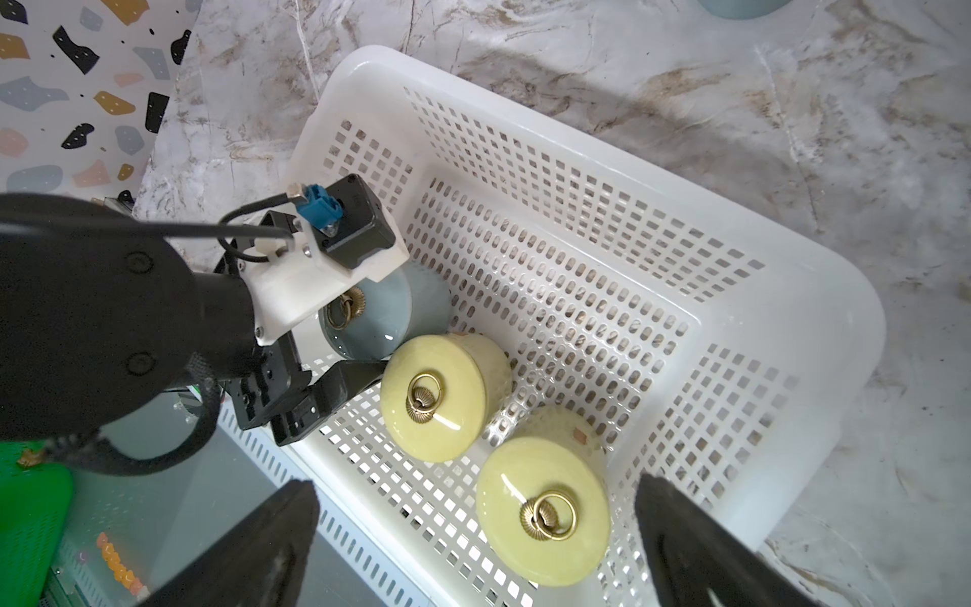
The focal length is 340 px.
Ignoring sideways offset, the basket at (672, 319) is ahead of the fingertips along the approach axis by 6.6 inches.
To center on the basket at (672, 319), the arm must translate right.
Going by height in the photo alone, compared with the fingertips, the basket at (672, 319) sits higher.
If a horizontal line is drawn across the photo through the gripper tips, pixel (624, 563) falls below it.
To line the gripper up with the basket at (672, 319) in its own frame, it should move 5.8 inches right and 1.6 inches down.
